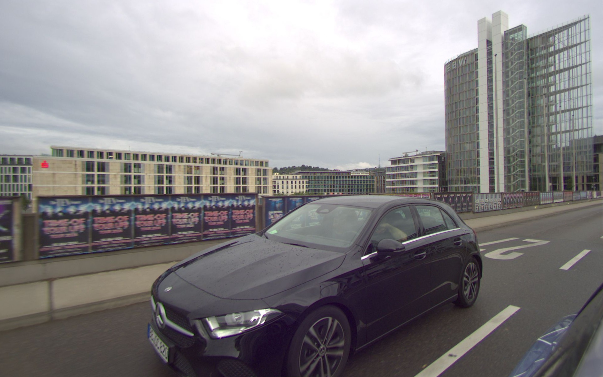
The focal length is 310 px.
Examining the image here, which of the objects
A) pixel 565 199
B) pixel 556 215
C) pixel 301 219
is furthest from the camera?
pixel 565 199

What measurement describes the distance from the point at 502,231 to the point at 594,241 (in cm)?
248

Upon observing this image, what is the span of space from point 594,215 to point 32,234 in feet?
79.2

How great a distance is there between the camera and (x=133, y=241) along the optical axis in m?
5.31

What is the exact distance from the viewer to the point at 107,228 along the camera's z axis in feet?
16.8

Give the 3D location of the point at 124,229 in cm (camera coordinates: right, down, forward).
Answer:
(-292, 73, 527)

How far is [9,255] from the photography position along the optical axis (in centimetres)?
433

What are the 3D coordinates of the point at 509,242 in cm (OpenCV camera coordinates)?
(606, 157, 889)

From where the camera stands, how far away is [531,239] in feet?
30.5

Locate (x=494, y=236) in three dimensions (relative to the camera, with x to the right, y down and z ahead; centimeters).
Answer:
(627, 159, 993)

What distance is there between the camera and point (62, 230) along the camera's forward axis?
15.6 ft

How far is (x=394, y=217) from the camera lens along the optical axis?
12.1ft

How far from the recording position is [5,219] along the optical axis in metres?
4.33

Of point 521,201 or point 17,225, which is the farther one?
point 521,201

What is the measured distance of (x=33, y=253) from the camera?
15.0 feet

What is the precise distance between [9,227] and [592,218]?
2233 cm

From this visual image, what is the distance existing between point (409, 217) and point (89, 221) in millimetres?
5158

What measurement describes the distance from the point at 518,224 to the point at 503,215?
7.53ft

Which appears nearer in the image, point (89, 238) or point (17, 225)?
point (17, 225)

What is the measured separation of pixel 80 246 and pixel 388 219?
15.3ft

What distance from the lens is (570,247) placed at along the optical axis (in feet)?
26.5

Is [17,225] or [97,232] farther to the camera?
[97,232]

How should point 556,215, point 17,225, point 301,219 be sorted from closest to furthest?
point 301,219 < point 17,225 < point 556,215
